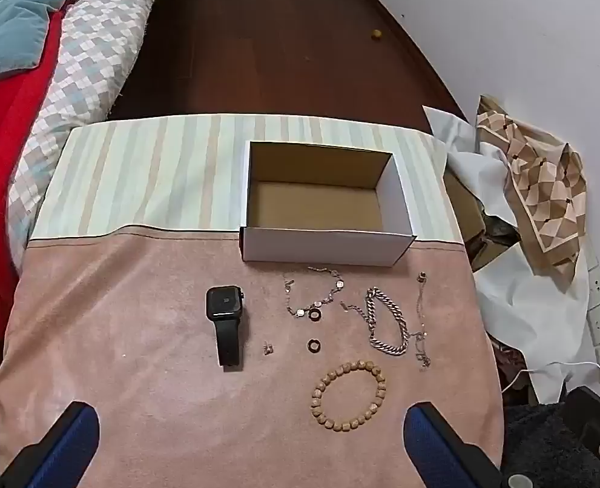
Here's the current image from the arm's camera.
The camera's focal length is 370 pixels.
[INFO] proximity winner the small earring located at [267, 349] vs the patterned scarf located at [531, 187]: The small earring
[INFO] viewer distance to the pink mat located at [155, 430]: 30.6 centimeters
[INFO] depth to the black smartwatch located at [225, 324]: 32.9 centimeters
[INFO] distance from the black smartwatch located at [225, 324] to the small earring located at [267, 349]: 6.1 centimeters
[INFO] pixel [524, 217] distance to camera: 81.8 centimeters
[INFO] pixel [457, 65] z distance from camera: 124.0 centimeters
